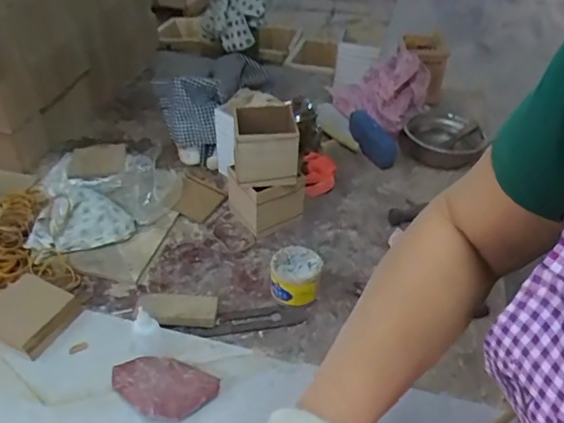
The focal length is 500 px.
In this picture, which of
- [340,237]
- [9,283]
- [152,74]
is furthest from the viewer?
[152,74]

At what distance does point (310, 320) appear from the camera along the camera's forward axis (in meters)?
0.739

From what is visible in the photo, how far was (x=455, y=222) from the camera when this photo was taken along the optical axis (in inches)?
15.16

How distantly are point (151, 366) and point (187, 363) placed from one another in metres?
0.046

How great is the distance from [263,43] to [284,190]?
2.661 ft

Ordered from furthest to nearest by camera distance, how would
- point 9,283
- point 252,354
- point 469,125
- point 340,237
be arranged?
point 469,125
point 340,237
point 9,283
point 252,354

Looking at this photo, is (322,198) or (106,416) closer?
(106,416)

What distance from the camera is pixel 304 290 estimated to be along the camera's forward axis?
29.10 inches

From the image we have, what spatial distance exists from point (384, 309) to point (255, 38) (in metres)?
1.035

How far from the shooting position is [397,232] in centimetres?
88.8

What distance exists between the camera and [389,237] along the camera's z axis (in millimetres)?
878

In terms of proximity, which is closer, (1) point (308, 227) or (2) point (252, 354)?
(2) point (252, 354)

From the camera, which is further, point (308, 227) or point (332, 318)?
point (308, 227)

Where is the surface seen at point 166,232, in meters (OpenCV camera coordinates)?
(-0.205, 0.038, 0.891)

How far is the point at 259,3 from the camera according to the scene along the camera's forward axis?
121.9 centimetres

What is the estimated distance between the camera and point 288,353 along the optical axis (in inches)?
27.74

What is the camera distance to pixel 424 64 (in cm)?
116.8

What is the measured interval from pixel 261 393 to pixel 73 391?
237mm

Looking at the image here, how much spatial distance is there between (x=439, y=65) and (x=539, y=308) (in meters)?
1.062

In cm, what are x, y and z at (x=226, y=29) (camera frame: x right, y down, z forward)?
(-13.7, -44.7, 123.6)

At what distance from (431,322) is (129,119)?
3.136ft

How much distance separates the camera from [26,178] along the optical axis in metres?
1.019

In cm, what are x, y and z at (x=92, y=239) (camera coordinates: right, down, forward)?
(-31.7, 4.7, 84.1)
